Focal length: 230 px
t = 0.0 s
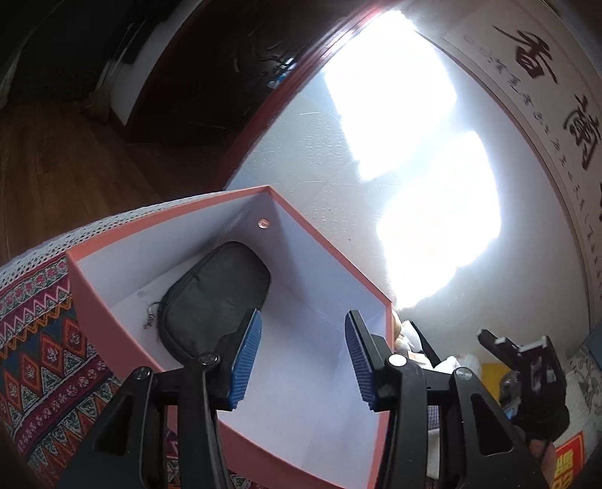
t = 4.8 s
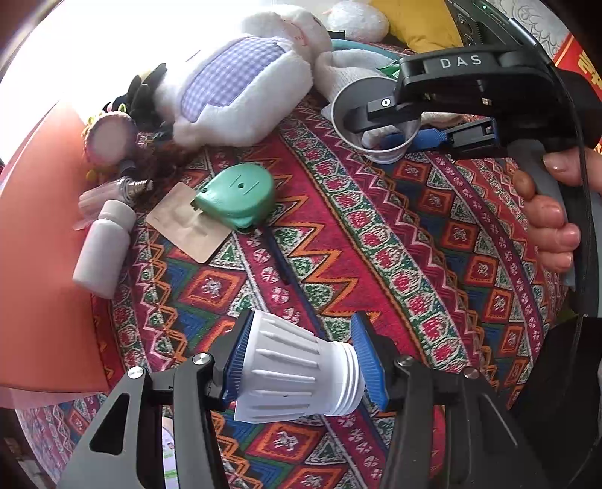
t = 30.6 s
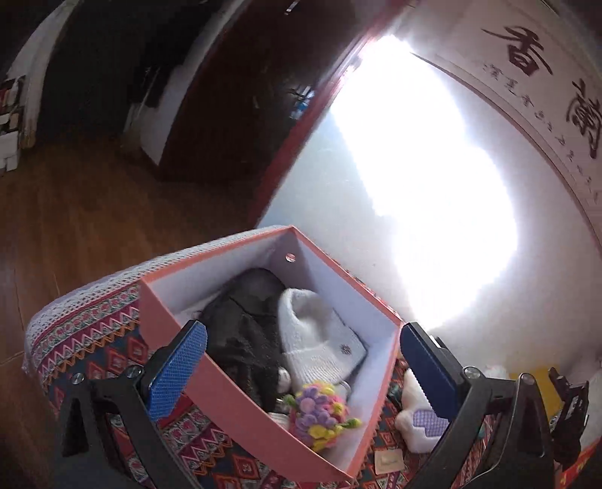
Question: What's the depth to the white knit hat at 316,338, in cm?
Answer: 38.8

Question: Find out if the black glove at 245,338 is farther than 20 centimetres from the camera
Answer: yes

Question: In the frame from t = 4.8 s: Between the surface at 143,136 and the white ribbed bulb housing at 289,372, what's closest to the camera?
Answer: white ribbed bulb housing at 289,372

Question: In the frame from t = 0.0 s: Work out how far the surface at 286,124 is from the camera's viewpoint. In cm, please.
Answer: 67.4

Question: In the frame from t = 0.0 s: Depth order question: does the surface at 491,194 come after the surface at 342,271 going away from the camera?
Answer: yes

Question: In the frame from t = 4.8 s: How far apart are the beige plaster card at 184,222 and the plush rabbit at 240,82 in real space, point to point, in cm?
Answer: 13.4

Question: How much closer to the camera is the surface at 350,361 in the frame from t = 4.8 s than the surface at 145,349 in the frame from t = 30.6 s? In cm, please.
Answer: 13.8

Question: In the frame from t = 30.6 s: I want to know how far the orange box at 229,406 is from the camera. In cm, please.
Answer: 19.0

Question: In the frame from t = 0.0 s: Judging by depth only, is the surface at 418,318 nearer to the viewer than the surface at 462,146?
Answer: no

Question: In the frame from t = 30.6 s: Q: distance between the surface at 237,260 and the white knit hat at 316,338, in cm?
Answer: 19.1

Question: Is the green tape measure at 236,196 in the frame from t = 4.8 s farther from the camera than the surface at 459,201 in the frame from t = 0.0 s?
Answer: no

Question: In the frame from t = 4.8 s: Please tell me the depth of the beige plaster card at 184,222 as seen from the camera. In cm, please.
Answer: 17.5

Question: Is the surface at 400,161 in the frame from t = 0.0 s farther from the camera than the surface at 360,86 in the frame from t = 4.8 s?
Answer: yes

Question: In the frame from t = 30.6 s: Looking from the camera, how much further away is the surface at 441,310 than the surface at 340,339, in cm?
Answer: 30.8

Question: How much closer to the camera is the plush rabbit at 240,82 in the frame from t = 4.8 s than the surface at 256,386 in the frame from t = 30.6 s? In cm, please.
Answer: 8.7

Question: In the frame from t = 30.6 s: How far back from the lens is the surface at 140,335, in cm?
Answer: 25.0

